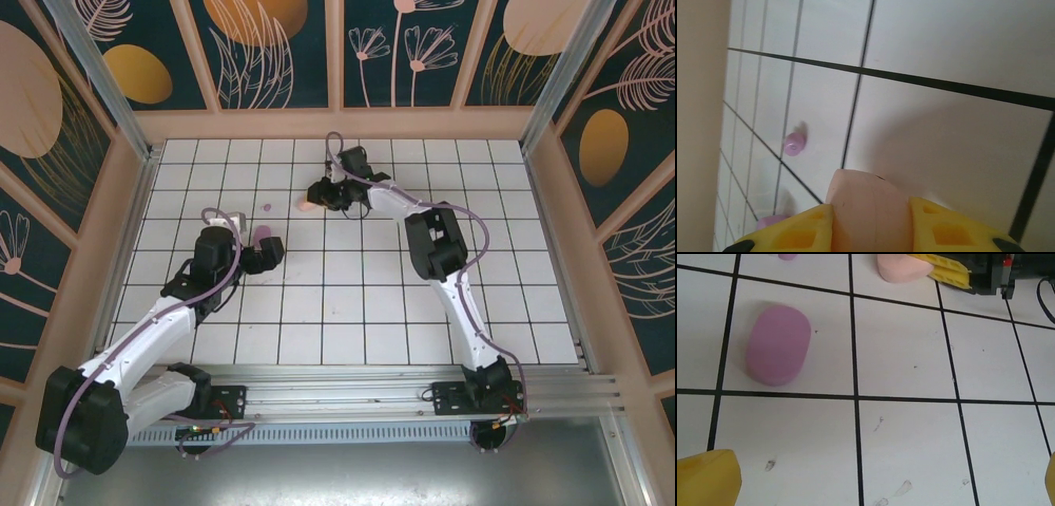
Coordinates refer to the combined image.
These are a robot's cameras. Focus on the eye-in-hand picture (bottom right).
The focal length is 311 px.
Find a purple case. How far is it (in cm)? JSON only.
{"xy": [779, 345], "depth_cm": 21.8}
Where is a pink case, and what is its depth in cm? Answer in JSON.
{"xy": [897, 262], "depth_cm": 30.4}
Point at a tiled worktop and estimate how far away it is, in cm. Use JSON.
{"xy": [984, 398], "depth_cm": 30.2}
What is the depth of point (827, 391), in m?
0.243
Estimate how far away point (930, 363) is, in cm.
29.4
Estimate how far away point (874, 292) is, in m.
0.303
